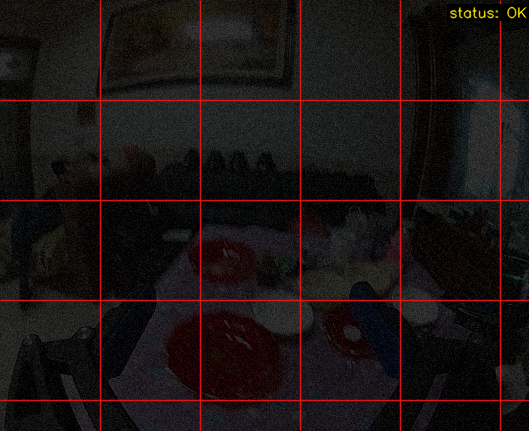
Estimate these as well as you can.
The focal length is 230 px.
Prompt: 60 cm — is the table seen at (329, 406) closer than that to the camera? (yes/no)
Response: yes

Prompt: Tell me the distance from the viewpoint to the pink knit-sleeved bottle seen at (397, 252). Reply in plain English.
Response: In camera coordinates, the pink knit-sleeved bottle seen at (397, 252) has a depth of 68.4 cm.

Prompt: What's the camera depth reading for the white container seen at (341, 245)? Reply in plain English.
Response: From where the picture was taken, the white container seen at (341, 245) is about 71.2 cm away.

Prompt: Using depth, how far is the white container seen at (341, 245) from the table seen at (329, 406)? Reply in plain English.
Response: The straight-line distance between the white container seen at (341, 245) and the table seen at (329, 406) is 50.2 cm.

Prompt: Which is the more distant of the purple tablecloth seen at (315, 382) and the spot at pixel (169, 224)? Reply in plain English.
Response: Ranking the purple tablecloth seen at (315, 382) and the spot at pixel (169, 224) by depth, the farther comes out as the spot at pixel (169, 224).

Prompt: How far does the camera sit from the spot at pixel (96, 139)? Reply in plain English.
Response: The spot at pixel (96, 139) appears at a camera distance of 181.1 cm.

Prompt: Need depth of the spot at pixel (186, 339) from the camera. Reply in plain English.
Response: Along the camera's viewing axis, the spot at pixel (186, 339) is 38.2 cm out.

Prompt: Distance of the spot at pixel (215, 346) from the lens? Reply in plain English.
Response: In this image, the depth of the spot at pixel (215, 346) is roughly 39.6 cm.

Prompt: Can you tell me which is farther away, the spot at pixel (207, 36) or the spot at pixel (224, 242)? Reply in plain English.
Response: As for the spot at pixel (207, 36) and the spot at pixel (224, 242), the farther away is the spot at pixel (207, 36).

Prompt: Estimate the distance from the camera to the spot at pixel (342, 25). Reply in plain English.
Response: From where the picture was taken, the spot at pixel (342, 25) is about 144.0 cm away.

